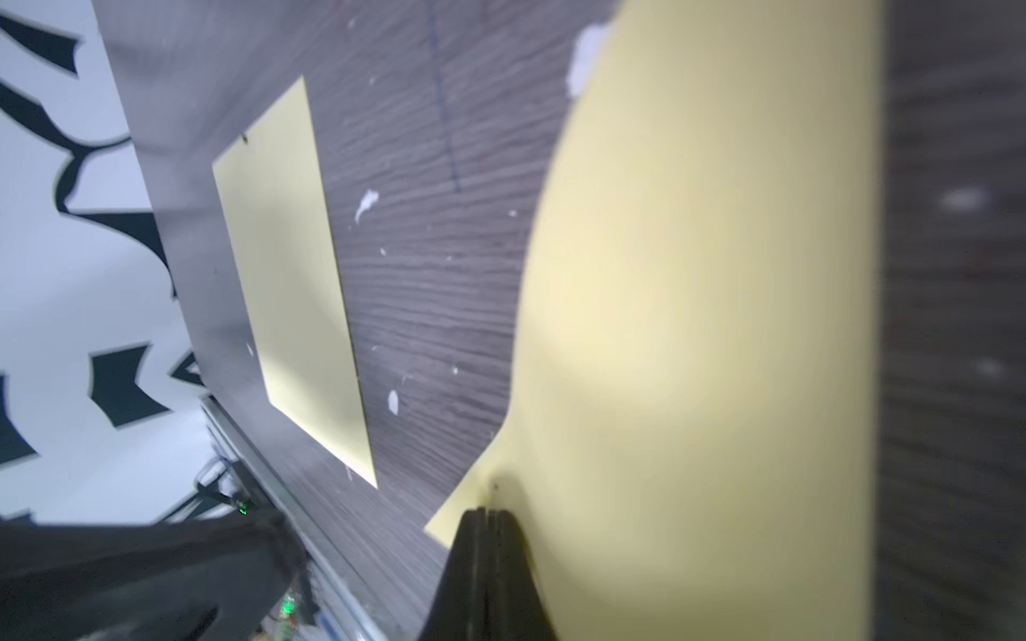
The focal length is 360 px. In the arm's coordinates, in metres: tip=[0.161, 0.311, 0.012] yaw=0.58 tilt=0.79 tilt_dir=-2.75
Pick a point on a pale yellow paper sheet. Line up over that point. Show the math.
Pale yellow paper sheet: at (265, 172)
Spot straight below the gripper: (502, 524)
Error right in the image ≈ -0.139 m
Error up in the image ≈ 0.085 m
Image right, in the arm's axes = (cos(yaw), sin(yaw)) = (cos(0.58), sin(0.58)) = (0.836, 0.548)
Image up, in the arm's axes = (-sin(yaw), cos(yaw)) = (-0.548, 0.836)
Move = error right · image right + error up · image up = -0.139 · (0.836, 0.548) + 0.085 · (-0.548, 0.836) = (-0.163, -0.005) m
Target = tip + move = (0.161, 0.311) + (-0.163, -0.005) = (-0.002, 0.306) m
Length of the move = √((-0.163)² + (-0.005)²) = 0.163 m
Already lined up (within 0.02 m)? 0.163 ≥ 0.02, so no
